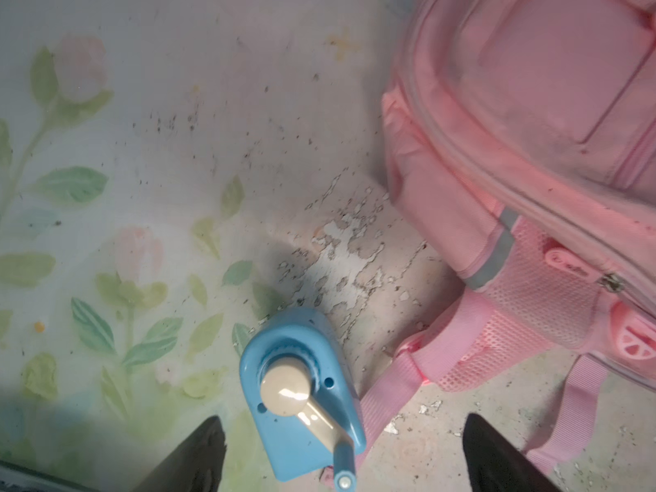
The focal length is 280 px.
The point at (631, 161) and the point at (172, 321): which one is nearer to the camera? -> the point at (631, 161)
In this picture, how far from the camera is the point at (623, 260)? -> 15.4 cm
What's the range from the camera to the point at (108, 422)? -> 22.1 cm
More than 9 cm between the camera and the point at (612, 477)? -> yes
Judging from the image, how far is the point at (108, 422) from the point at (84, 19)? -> 28.7 cm
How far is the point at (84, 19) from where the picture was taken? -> 22.3 cm
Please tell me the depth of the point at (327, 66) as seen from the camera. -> 21.6 cm
